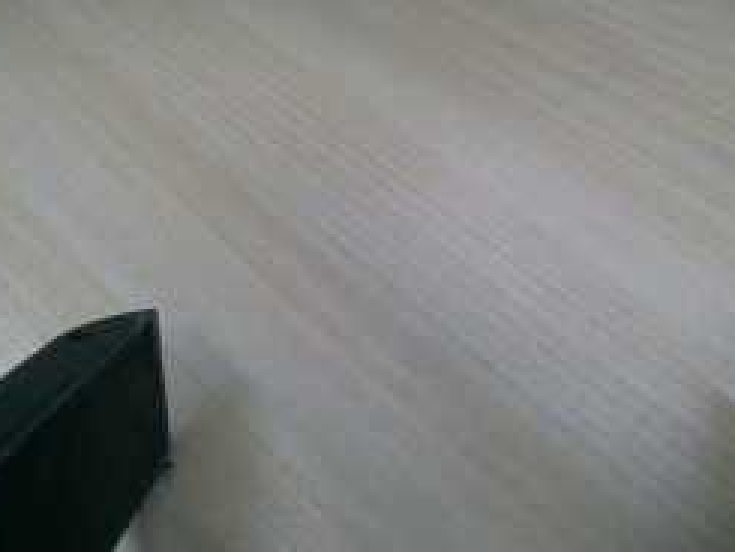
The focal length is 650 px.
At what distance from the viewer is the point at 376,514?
0.303 ft

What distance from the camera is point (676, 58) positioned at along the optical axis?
13.2 cm

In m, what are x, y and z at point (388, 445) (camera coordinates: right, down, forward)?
(0.003, 0.025, 0.097)

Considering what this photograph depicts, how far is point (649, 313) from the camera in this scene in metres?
0.105

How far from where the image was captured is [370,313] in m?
0.108

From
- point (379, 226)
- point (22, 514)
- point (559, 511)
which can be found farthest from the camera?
point (379, 226)

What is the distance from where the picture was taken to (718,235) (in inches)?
4.38

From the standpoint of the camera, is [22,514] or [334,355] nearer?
[22,514]

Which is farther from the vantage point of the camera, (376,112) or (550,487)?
(376,112)

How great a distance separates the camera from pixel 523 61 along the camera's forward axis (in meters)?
0.134

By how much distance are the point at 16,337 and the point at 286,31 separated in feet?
0.264

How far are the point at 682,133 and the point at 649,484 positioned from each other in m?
0.069

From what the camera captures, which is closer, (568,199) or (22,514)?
(22,514)

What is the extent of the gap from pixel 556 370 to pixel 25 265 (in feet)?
0.299

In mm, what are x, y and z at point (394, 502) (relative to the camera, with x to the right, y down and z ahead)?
(4, 33, 93)

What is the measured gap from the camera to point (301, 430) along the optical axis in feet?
0.324

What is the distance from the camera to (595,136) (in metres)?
0.123

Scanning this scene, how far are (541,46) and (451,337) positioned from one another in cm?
7.0

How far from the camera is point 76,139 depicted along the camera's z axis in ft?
0.422

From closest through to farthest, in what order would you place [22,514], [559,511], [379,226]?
[22,514] < [559,511] < [379,226]

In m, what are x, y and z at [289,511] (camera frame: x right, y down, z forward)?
(-0.011, 0.034, 0.093)

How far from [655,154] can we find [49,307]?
4.38 inches

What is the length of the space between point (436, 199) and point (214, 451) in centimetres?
5.7
